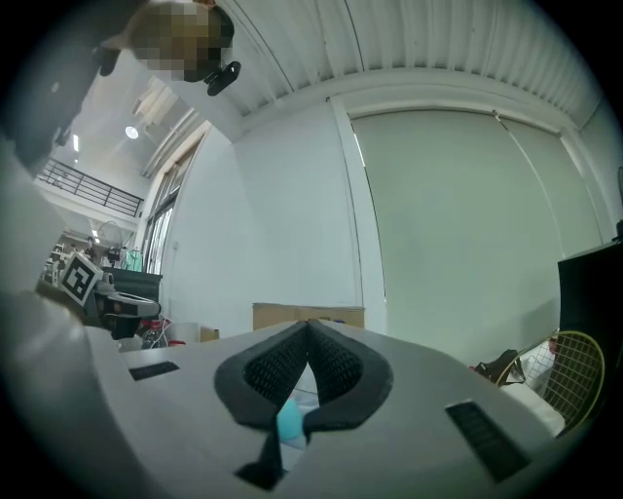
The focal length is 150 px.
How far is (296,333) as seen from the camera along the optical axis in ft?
0.305

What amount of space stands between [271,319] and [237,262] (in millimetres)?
455

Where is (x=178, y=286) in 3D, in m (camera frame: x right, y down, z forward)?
(-1.366, 0.427, 1.223)

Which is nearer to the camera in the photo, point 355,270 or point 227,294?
point 355,270

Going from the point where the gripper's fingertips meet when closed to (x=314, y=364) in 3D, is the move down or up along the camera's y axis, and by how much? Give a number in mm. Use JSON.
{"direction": "down", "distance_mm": 35}

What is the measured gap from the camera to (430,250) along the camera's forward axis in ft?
2.298

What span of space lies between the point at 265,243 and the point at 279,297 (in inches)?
13.58

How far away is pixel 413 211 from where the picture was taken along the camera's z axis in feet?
2.573

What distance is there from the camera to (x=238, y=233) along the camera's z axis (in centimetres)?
100.9

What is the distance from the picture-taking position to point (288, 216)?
0.882 m

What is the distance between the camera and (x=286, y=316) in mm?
714

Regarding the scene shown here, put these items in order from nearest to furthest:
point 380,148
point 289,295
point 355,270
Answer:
1. point 355,270
2. point 289,295
3. point 380,148

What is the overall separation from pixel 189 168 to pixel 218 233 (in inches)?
75.27

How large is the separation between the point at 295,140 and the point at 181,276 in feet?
5.555

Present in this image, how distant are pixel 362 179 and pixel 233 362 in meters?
0.870

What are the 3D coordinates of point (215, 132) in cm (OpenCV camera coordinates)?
(-160.1, -195.8, 191.0)

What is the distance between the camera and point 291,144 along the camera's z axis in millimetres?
1050

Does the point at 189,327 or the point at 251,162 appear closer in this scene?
the point at 189,327

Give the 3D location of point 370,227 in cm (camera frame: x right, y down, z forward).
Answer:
(29.6, -8.6, 66.9)

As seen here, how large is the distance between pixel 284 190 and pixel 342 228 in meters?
0.480

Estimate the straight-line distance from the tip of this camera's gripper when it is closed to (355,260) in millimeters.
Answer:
615

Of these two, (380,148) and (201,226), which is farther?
(201,226)

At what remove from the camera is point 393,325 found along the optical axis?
679mm

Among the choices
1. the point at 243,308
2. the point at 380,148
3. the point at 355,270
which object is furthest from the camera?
the point at 380,148

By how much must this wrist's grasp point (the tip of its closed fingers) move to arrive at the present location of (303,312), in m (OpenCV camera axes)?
(-0.019, 0.275, 0.578)

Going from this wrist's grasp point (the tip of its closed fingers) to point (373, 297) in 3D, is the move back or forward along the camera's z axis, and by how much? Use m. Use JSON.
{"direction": "forward", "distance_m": 0.483}

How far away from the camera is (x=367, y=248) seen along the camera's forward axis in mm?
651
